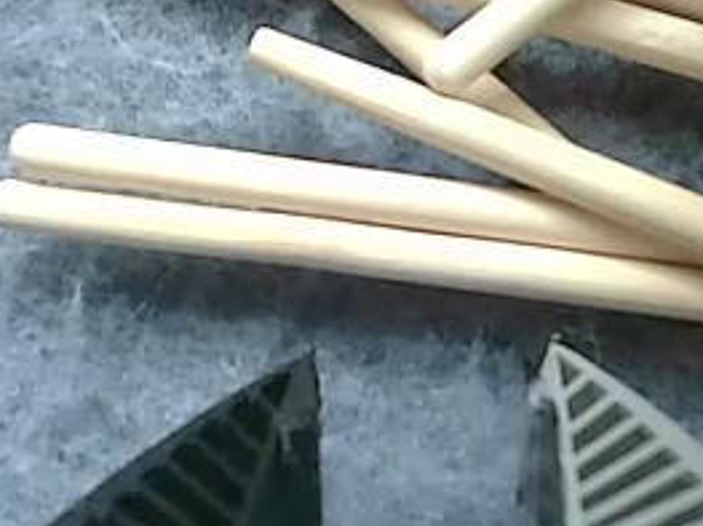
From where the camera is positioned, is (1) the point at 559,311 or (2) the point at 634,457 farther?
(1) the point at 559,311

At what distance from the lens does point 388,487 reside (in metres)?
0.133

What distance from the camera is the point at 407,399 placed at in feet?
0.439

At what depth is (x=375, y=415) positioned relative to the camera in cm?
13.4

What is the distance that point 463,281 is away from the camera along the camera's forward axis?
0.124 meters

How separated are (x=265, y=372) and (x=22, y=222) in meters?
0.031

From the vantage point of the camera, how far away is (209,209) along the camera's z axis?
0.126 metres

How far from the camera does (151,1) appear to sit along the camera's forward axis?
13.9 centimetres

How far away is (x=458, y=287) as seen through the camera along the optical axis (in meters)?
0.125

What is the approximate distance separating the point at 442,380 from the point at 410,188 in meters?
0.022

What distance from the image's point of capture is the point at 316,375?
13.1cm

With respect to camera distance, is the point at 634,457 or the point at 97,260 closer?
the point at 634,457

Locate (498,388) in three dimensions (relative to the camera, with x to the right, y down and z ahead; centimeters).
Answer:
(1.6, 1.4, 13.3)

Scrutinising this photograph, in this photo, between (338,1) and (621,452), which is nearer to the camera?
(621,452)

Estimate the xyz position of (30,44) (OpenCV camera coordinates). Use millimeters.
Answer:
(-37, -25, 140)

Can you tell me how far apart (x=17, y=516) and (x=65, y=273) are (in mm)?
28

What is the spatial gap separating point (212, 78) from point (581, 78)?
0.042 m

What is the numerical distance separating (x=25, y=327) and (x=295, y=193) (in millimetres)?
36

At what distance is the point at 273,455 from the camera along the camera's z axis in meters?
0.114

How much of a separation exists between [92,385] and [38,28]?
0.137 feet

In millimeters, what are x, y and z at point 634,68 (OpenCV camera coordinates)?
(32, -22, 134)
